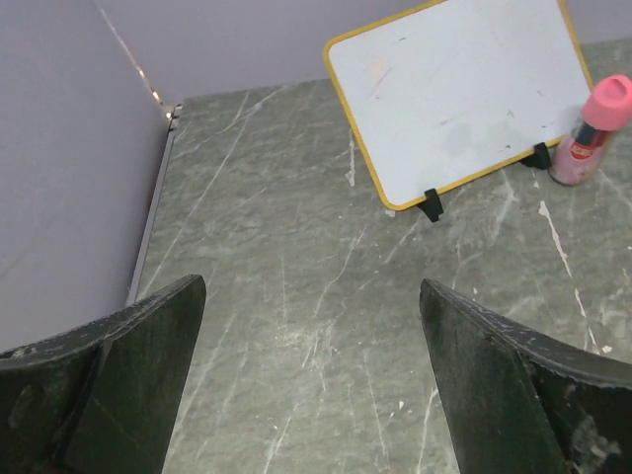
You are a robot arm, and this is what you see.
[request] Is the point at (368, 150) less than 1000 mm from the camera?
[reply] Yes
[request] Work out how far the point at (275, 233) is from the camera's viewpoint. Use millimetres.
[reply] 494 mm from the camera.
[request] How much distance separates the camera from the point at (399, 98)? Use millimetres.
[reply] Estimated at 450 mm.
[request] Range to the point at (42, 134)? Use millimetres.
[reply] Roughly 407 mm from the viewpoint.
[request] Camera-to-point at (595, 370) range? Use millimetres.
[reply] It's roughly 68 mm from the lens.
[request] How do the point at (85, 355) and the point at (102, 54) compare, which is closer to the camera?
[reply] The point at (85, 355).
